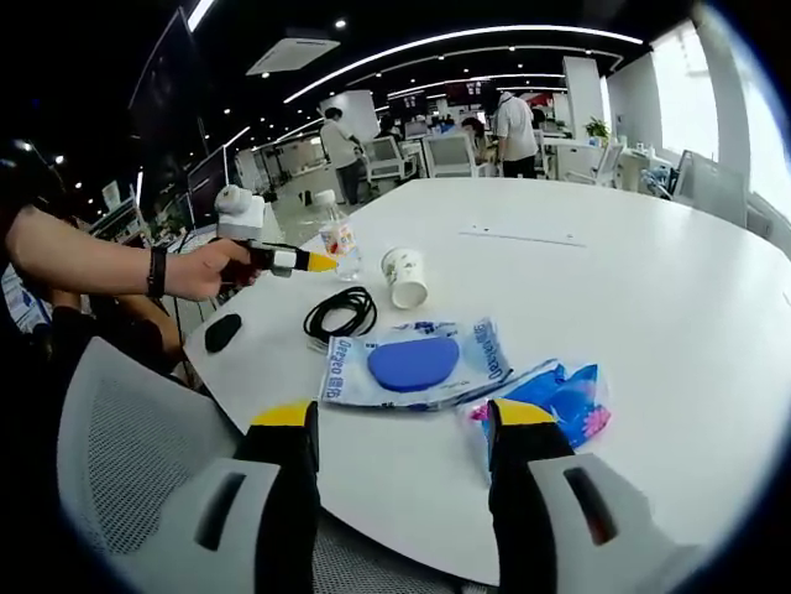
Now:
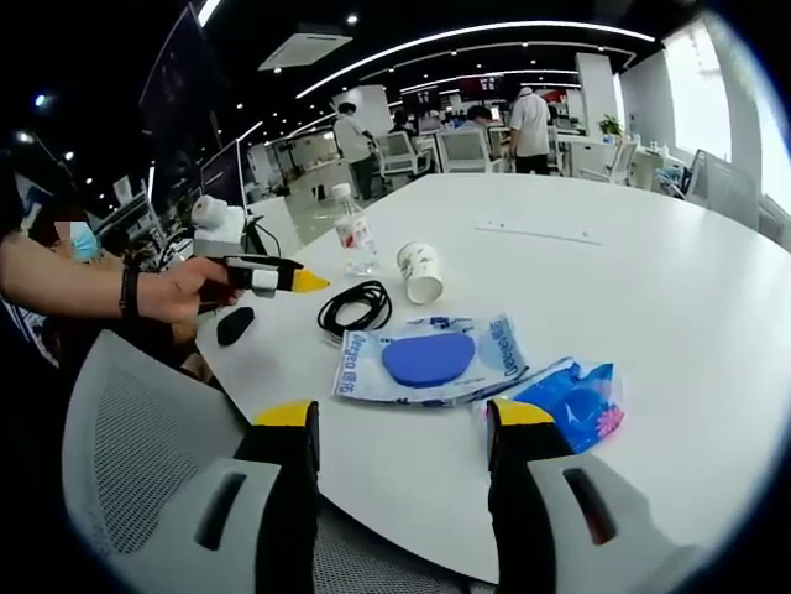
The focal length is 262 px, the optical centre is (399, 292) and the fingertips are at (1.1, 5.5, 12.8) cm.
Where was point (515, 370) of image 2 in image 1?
[499, 373]
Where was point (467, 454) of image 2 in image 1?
[455, 458]
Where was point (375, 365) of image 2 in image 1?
[360, 370]
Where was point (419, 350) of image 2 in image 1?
[404, 355]
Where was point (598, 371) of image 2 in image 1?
[583, 372]
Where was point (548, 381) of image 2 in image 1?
[532, 383]
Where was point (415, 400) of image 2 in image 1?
[401, 404]
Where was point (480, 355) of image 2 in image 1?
[464, 359]
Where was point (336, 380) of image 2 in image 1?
[323, 385]
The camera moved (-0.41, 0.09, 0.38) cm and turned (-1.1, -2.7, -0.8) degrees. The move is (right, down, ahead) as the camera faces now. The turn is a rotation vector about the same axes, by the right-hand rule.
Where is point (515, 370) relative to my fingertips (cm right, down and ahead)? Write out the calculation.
Match in image 1: (499, 373)
Lens distortion: small
With the camera's turn undone = (499, 373) rotated by (1.1, 2.7, 0.8) degrees = (512, 371)
Parallax in x = 512 − 515 = -3 px, too small to triangulate
Depth by eye ≈ 23.9 cm
Right of the camera ≈ 11.7 cm
Down from the camera ≈ 7.9 cm
From the fingertips = (right, down, depth) − fingertips = (11.7, 7.9, 23.9) − (1.1, 5.5, 12.8) = (10.6, 2.4, 11.1) cm
Between the fingers? no
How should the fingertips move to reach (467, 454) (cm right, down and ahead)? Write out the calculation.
Match in image 1: (455, 458)
Lens distortion: too large to triangulate
Depth by eye ≈ 19.6 cm
Right of the camera ≈ 6.1 cm
Down from the camera ≈ 14.5 cm
From the fingertips = (right, down, depth) − fingertips = (6.1, 14.5, 19.6) − (1.1, 5.5, 12.8) = (5.0, 9.0, 6.8) cm
Between the fingers? no
